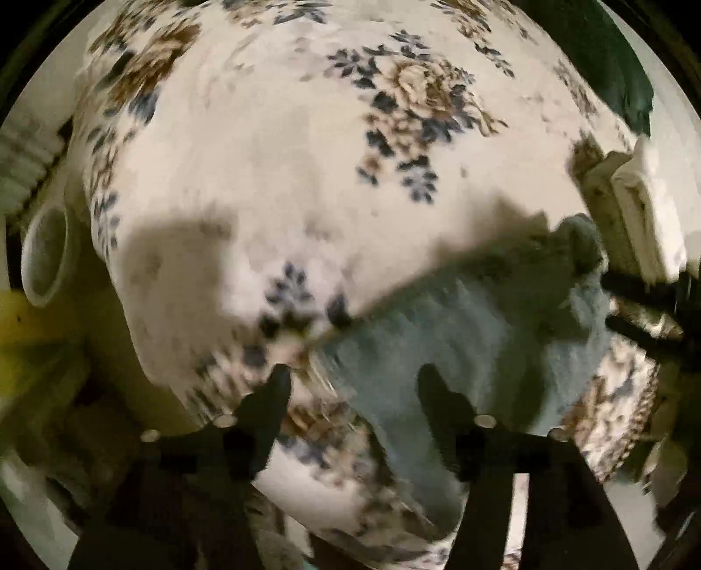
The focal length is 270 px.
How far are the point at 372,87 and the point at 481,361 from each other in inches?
10.61

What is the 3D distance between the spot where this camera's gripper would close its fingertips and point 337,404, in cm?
9.2

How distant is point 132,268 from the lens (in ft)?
0.571

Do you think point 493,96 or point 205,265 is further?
point 493,96

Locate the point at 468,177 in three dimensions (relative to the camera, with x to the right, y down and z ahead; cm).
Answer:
(10.8, -10.9, 21.6)

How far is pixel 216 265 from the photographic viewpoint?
188mm

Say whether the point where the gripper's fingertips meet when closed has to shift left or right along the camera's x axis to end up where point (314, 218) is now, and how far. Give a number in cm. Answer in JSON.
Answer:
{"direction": "left", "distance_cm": 2.8}

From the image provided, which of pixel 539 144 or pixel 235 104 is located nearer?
pixel 235 104

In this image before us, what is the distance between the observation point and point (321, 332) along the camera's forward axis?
0.201 metres

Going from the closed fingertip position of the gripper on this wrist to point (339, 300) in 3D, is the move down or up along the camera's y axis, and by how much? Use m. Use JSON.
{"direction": "up", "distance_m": 0.032}

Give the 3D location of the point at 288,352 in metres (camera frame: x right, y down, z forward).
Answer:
(-0.048, 0.043, 0.197)

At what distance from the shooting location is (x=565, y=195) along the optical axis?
9.88 inches

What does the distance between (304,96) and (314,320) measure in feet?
0.646

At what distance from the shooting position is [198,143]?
0.183m

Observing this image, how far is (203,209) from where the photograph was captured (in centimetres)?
18.7

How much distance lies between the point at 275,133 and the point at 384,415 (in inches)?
9.69

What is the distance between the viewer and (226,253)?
19.0cm

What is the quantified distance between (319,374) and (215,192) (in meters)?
0.168

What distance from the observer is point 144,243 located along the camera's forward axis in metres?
0.177

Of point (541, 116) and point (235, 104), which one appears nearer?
point (235, 104)

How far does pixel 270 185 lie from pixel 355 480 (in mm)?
268

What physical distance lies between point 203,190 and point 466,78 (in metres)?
0.322

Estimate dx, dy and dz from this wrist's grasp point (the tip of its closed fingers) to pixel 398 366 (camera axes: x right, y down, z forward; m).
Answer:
(0.036, 0.018, 0.066)

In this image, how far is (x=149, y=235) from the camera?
0.583 ft

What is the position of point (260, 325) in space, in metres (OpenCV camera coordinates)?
(-0.068, 0.022, 0.194)
